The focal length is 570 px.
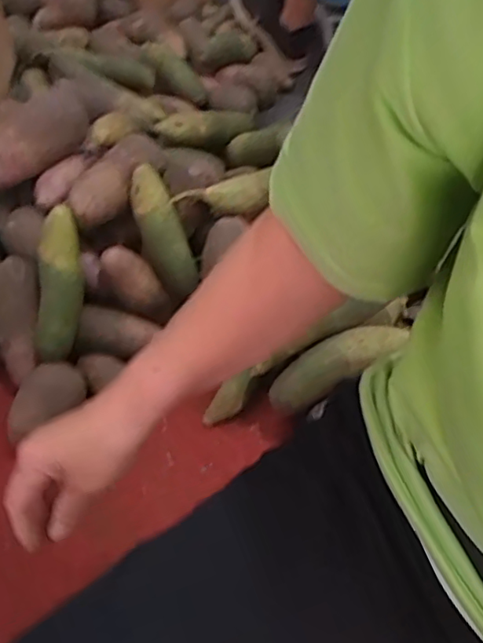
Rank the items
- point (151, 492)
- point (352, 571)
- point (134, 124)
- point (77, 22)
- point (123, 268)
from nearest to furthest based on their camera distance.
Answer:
point (352, 571) → point (151, 492) → point (123, 268) → point (134, 124) → point (77, 22)

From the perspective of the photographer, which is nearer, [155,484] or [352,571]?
[352,571]

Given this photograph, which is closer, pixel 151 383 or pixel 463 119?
pixel 463 119

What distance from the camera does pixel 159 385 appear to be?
0.370 meters

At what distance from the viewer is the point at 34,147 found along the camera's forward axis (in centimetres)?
80.6

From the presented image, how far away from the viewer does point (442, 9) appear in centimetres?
19.7

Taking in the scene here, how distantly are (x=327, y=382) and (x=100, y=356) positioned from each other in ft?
1.052

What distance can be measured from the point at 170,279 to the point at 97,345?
14.2cm

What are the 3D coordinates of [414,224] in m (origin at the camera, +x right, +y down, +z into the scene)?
(0.077, -0.041, 0.262)

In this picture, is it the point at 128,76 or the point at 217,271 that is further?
the point at 128,76

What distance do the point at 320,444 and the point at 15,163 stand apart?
0.625 meters

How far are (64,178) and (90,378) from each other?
0.283 metres

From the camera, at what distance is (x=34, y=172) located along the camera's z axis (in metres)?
0.828

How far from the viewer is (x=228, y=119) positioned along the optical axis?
3.555 ft

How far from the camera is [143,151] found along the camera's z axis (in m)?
0.861

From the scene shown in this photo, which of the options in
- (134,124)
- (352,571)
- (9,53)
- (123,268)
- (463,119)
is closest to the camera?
(463,119)

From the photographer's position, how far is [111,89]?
112.7 centimetres

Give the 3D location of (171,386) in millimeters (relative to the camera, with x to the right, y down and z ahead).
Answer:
(-46, 45, 373)

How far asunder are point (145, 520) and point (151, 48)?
3.197ft

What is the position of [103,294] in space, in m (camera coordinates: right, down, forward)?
(-0.196, -0.034, 0.825)

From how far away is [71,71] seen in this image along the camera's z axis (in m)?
1.208

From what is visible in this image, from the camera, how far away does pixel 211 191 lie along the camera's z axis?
83.0 cm

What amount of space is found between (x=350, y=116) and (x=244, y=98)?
3.432 feet
